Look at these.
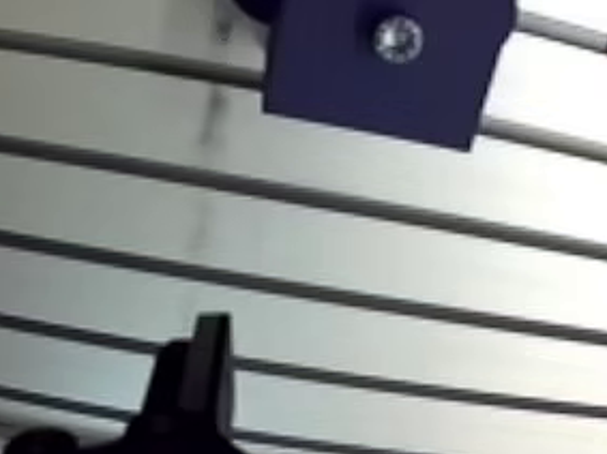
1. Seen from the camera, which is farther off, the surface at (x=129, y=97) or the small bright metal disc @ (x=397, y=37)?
The surface at (x=129, y=97)
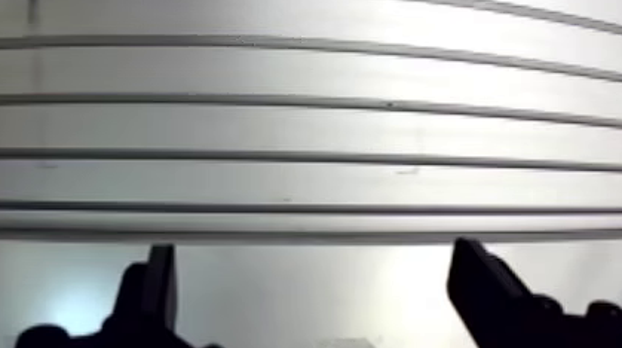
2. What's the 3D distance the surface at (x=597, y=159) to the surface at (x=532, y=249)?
Around 4.8 inches
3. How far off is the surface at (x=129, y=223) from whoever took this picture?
Around 19.7 inches
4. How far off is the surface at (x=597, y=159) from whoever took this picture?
Around 22.5 inches
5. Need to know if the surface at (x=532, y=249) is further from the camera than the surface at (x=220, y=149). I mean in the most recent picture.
Yes
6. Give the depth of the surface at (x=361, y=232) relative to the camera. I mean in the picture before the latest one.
Around 15.0 inches
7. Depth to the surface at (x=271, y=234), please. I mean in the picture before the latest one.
Around 15.0 inches
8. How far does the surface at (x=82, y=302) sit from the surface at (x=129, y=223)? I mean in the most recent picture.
Around 3.7 inches
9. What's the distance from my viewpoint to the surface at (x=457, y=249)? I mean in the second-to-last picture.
Around 15.2 inches
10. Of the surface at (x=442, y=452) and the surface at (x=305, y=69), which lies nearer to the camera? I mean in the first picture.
The surface at (x=305, y=69)
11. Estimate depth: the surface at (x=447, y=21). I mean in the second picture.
Around 19.4 inches
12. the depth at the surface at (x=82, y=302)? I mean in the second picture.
Around 19.9 inches
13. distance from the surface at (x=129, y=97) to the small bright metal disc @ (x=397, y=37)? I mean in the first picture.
Around 5.4 inches
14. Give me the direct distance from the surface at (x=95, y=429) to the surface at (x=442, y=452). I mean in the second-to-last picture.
Around 7.7 inches
